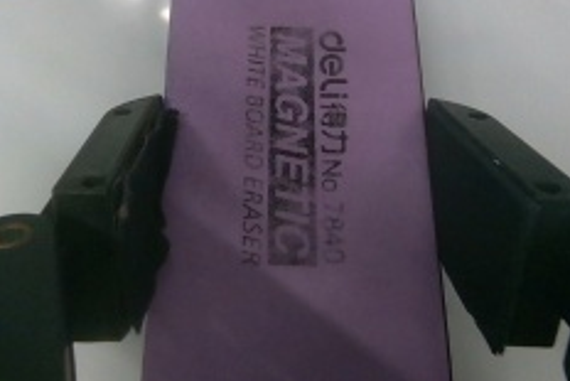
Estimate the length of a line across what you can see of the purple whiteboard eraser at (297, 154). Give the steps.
Real span: about 4.2 cm
Endpoints: (175, 154), (426, 154)
Span in the image = 426 - 175 = 251 px
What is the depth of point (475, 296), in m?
0.08
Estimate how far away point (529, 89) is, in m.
0.13
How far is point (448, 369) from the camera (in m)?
0.08
